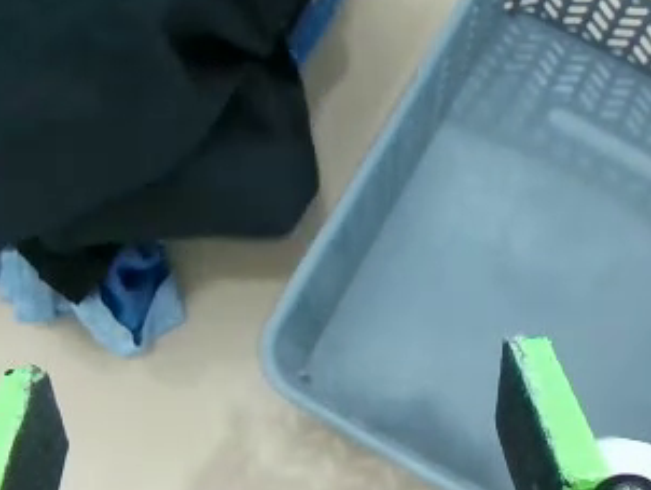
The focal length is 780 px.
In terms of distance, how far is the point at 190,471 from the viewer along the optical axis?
428 mm

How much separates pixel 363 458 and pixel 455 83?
8.64 inches

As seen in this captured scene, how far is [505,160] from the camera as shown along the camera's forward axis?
0.465 m

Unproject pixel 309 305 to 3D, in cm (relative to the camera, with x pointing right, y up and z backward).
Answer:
(-0.7, -2.8, -36.5)

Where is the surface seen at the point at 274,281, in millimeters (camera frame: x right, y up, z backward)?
(-29, -21, -454)

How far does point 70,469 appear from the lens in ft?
1.405

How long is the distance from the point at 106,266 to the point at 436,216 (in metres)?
0.190

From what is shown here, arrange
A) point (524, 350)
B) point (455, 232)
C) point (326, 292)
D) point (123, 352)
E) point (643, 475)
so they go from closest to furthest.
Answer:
point (643, 475) < point (524, 350) < point (326, 292) < point (123, 352) < point (455, 232)

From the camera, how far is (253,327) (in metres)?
0.447

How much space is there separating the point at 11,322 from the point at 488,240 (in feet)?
0.948

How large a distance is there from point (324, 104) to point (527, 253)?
153 mm

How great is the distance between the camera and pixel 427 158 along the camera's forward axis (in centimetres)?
46.5

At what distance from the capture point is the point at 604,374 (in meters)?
0.433

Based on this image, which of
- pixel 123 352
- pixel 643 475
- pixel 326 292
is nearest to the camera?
pixel 643 475

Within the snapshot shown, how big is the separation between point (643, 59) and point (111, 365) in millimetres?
378

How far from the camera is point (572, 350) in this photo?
0.436 m

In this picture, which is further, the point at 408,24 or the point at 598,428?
the point at 408,24

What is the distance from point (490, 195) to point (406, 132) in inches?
4.20

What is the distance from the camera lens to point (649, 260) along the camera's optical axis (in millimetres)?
448

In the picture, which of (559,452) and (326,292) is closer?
(559,452)

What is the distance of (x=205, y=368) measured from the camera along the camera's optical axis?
1.449ft

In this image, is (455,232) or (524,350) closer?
(524,350)

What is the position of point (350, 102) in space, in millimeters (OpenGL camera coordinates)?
(15, 88, -480)
